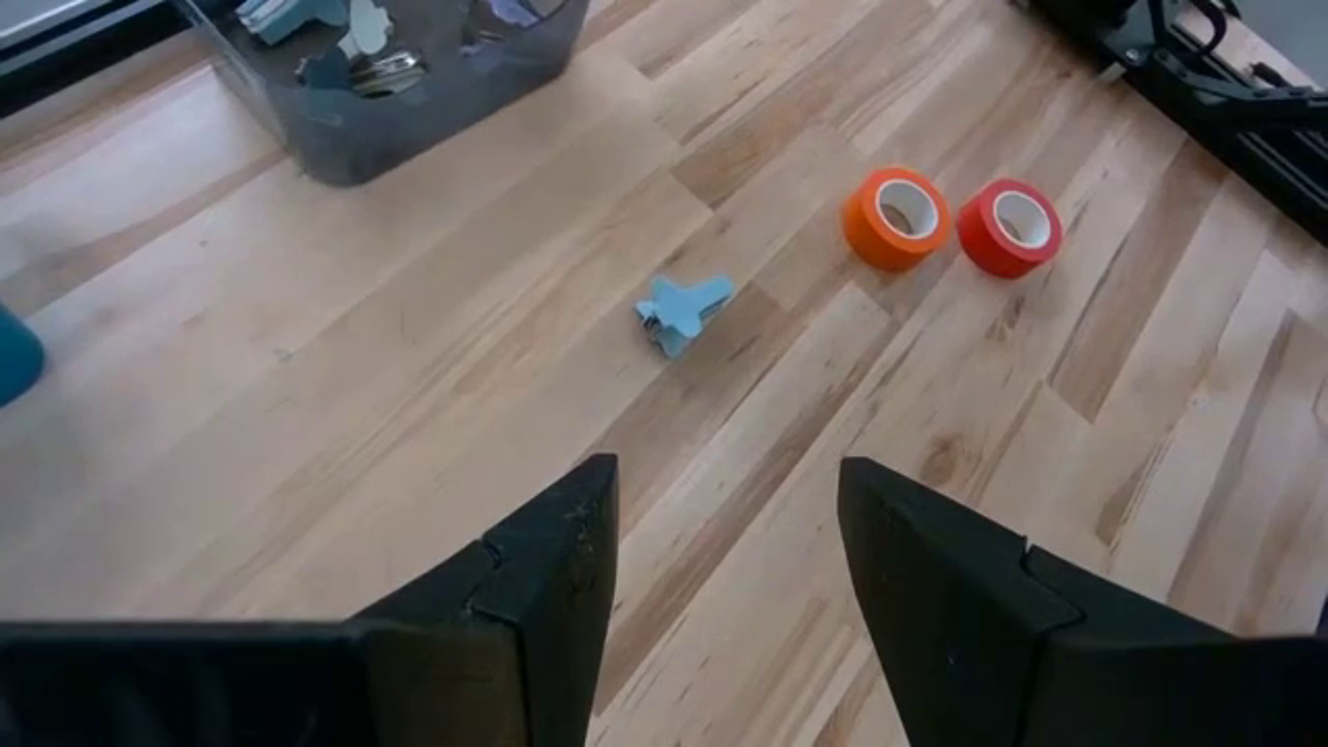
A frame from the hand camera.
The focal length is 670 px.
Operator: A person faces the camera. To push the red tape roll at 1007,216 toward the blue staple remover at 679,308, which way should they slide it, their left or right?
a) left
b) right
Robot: b)
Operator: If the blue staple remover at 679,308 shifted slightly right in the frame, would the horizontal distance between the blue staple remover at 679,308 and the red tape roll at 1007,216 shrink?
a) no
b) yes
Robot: b)
